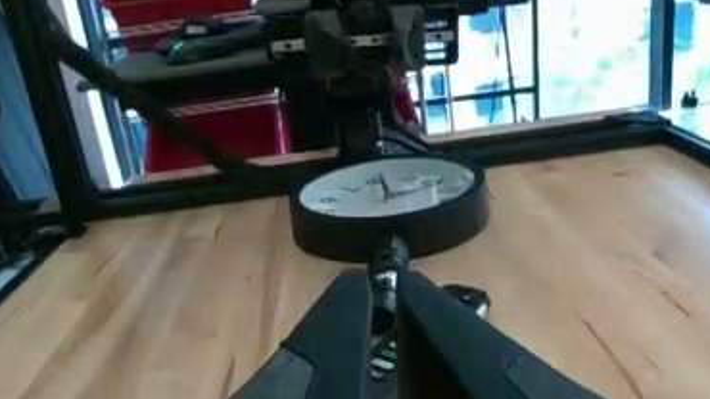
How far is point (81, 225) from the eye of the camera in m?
0.757

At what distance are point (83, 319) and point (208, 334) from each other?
0.131 m

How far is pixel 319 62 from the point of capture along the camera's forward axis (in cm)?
56.4

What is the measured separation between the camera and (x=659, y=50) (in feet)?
11.595

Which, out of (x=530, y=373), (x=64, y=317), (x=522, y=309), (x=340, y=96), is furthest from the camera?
(x=340, y=96)

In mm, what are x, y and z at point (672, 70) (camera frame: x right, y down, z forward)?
(1784, -730, 3531)

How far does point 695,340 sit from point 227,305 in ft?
1.129

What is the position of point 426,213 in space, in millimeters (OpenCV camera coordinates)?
(64, 13, 563)

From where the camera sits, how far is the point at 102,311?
0.536 metres

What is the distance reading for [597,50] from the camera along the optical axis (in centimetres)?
364.5

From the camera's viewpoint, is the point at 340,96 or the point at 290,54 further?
the point at 340,96

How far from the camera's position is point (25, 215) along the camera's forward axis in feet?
2.517

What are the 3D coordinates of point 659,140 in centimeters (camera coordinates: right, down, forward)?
(38.4, -7.4, 79.5)

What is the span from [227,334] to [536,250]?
0.896 feet

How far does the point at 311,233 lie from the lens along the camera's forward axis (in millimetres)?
591

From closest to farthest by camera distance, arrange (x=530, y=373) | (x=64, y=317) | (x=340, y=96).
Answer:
(x=530, y=373) → (x=64, y=317) → (x=340, y=96)

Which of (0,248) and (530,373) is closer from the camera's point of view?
(530,373)

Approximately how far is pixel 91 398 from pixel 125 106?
1.456 feet

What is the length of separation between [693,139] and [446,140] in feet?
0.982

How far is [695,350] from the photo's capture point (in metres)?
0.391

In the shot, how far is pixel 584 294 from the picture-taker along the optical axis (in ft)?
1.537

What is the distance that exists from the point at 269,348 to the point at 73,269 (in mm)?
306

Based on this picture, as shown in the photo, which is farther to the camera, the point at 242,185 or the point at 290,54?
the point at 242,185
